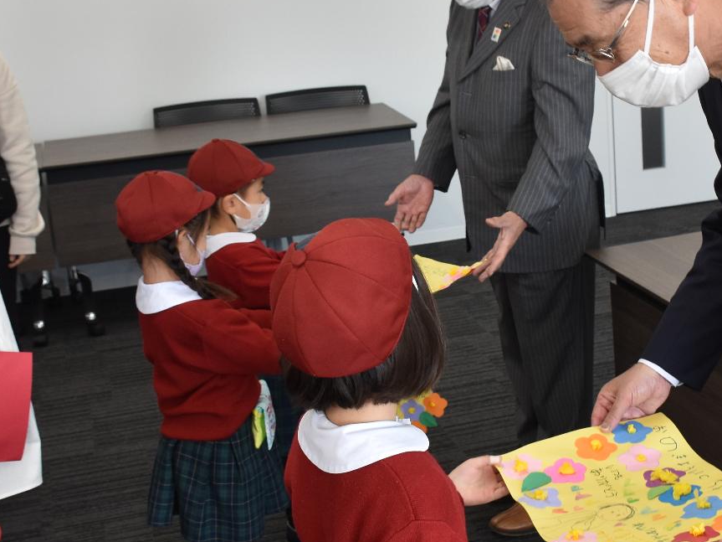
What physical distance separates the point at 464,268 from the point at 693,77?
43.5 inches

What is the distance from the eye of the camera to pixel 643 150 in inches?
255

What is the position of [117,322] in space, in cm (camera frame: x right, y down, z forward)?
(-112, 23, 564)

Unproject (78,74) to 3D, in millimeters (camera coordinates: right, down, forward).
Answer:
(-1359, -955, 5877)

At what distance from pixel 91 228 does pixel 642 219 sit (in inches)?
116

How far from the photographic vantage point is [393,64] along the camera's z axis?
6.15 meters

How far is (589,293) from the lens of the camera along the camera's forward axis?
312 centimetres

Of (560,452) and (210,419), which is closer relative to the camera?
(560,452)

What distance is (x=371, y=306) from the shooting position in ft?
4.79

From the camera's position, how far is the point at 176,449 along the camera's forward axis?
2.73 meters

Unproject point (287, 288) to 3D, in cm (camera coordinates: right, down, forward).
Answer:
(-9, 2, 149)

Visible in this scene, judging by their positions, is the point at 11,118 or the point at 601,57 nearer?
the point at 601,57

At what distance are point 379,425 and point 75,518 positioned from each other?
2.45 metres

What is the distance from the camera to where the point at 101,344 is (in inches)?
210

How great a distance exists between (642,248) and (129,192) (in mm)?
1381

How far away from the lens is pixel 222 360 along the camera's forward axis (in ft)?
8.48

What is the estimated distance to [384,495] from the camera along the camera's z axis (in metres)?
1.47

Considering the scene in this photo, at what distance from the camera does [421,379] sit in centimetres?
156

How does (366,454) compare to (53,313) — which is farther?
(53,313)

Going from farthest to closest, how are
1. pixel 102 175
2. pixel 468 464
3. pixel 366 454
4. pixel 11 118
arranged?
pixel 102 175, pixel 11 118, pixel 468 464, pixel 366 454

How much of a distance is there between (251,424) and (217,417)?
101 mm

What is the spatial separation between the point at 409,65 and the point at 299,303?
4837mm

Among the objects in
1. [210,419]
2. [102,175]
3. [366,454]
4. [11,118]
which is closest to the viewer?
[366,454]
